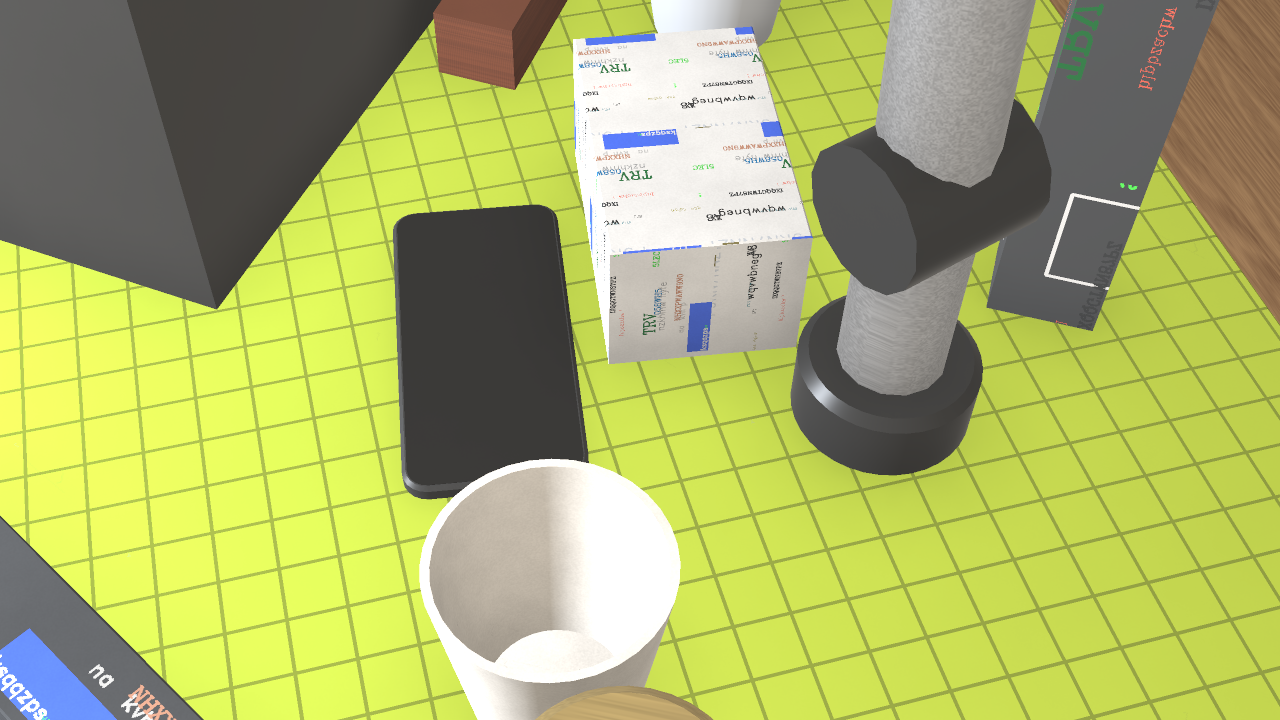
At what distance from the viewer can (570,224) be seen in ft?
2.237

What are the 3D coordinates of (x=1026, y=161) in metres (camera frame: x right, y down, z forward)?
(0.128, -0.066, 0.508)

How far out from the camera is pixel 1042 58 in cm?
76.1

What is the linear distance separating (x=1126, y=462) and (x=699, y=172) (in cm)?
20.3

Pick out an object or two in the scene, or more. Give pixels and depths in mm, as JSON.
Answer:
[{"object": "box", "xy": [688, 195], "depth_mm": 600}]

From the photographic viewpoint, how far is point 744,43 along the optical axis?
0.659m

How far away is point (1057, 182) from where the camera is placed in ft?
1.945

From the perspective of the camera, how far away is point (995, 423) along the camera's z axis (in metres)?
0.617

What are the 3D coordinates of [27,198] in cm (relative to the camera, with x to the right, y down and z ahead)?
(-25.3, -6.7, 63.6)

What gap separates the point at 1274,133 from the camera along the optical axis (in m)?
1.707

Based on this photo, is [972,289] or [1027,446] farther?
[972,289]

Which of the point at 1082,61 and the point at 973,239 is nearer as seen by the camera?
the point at 973,239

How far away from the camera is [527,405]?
0.607m

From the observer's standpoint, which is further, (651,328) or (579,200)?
(579,200)

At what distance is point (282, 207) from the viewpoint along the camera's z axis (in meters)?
0.675

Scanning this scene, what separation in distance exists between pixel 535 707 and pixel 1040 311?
0.300 metres

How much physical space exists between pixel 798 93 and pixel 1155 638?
31.4 centimetres

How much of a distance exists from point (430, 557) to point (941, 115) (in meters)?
0.208
